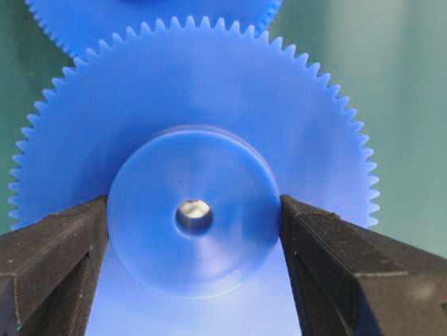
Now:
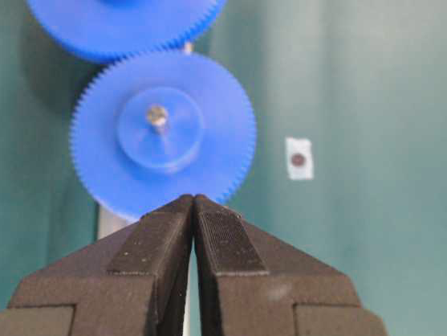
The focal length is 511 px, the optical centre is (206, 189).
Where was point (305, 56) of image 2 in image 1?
[372, 63]
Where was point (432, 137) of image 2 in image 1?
out of view
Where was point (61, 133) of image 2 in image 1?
hidden
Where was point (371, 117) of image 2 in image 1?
[446, 153]
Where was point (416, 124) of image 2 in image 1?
out of view
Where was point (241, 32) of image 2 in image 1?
[292, 23]
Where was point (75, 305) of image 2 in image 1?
on the gripper
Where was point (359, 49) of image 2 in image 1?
[443, 57]
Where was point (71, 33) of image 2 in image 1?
[71, 42]
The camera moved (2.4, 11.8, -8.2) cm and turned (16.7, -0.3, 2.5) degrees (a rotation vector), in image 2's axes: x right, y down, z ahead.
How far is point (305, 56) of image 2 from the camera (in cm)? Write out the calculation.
In image 1: (372, 63)
Lens distortion: small
Corrected for the turn = (372, 63) rotated by (-16.7, 0.3, -2.5) degrees = (368, 207)
Parallax in y = 207 - 56 = 151 px
Pixels from centre = 207 - 189 = 18 px
Depth = (focal length * move down - pixels from centre * move ahead) / parallax = (511 * 11.8 - 18 * (-8.2)) / 151 = (6029.8 - (-147.6)) / 151 = 6177.4 / 151 = 40.9 cm
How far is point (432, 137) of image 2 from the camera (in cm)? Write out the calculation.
In image 1: out of view, so can't triangulate
Estimated depth: about 38.5 cm
